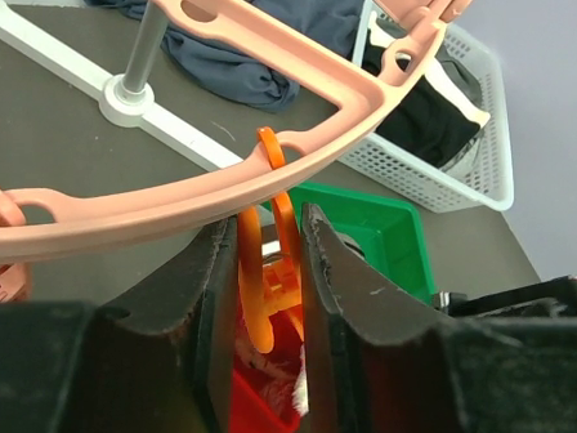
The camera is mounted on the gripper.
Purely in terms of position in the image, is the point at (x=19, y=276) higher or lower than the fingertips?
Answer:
lower
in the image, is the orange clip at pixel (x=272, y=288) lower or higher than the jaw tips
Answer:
lower
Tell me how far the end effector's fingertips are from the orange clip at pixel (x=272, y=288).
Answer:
2.6 cm
